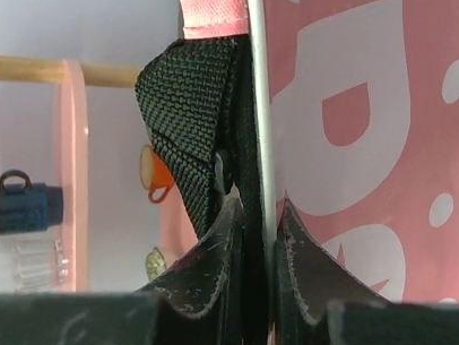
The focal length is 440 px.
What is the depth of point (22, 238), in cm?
56.8
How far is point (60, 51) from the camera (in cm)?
71.2
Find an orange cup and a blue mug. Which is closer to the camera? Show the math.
Orange cup: pixel (155, 177), depth ≈ 62.0 cm
Blue mug: pixel (24, 207), depth ≈ 54.7 cm
Depths: 54.7 < 62.0
Closer: blue mug
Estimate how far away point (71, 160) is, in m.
0.513
